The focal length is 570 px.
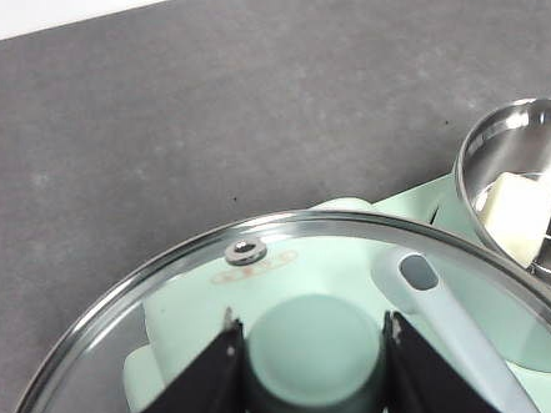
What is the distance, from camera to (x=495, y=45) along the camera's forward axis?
2.015 ft

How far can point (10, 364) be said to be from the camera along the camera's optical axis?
15.97 inches

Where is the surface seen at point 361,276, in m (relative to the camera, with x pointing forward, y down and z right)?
(0.197, 0.024, 0.030)

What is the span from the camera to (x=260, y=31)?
61.9cm

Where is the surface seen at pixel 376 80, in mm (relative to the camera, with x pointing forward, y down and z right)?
(578, -130, 104)

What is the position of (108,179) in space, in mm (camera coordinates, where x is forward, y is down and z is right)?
(500, -24, -143)

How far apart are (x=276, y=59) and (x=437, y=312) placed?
44.2cm

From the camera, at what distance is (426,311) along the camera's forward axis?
0.657 feet

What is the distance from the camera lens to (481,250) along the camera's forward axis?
0.18m

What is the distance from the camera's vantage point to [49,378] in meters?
0.16

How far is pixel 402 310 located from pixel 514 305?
3.8 cm

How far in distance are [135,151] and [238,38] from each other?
0.600ft

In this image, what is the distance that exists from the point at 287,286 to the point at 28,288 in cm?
32.1

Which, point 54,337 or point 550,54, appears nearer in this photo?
point 54,337

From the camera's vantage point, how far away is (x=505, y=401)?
20.4 centimetres

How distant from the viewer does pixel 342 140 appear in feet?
1.74

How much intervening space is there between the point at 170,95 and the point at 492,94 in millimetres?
325

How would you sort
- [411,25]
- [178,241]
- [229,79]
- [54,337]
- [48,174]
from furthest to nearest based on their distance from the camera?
[411,25] → [229,79] → [48,174] → [178,241] → [54,337]

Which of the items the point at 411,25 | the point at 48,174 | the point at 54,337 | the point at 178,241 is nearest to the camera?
the point at 54,337

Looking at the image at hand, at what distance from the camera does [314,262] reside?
0.19 meters

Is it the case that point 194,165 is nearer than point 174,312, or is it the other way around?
point 174,312

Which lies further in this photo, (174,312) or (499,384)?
(499,384)

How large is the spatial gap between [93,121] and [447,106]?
1.121ft
